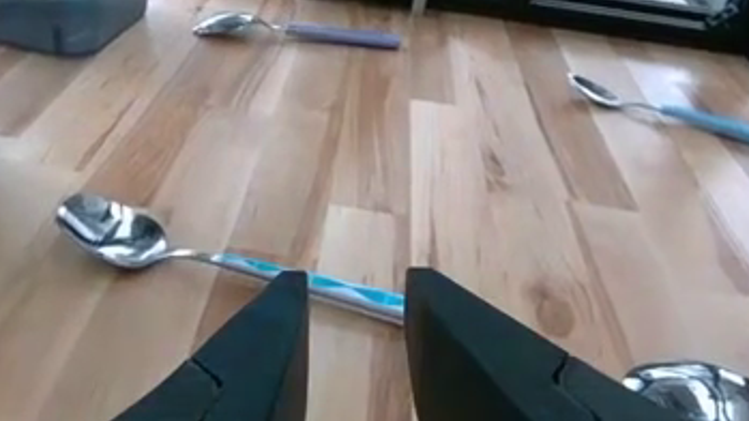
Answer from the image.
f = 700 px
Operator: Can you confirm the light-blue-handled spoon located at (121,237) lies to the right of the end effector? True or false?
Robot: False.
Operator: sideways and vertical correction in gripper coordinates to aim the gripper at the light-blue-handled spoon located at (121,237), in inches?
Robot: Left 3.6 inches / down 2.9 inches.
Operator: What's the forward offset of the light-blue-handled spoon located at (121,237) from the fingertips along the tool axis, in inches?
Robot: 7.3 inches.
